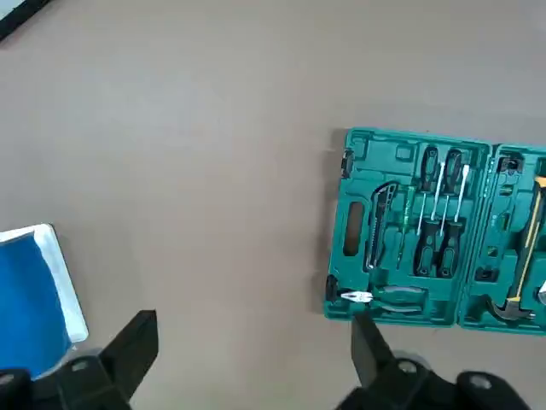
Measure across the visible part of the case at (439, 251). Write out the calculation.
True size ~ 35.6 cm
Edge pixels: (434, 325), (448, 137)
Size in the image = sqrt((448 - 434)**2 + (325 - 137)**2) = 189 px
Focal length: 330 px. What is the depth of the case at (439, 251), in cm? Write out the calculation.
Distance = focal length * true size / size in the image = 330 * 35.6 / 189 = 62.2 cm
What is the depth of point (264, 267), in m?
0.633
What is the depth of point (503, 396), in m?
0.083
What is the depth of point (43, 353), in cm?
54.2
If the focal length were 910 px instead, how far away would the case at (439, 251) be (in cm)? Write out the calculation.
Distance = focal length * true size / size in the image = 910 * 35.6 / 189 = 171.4 cm
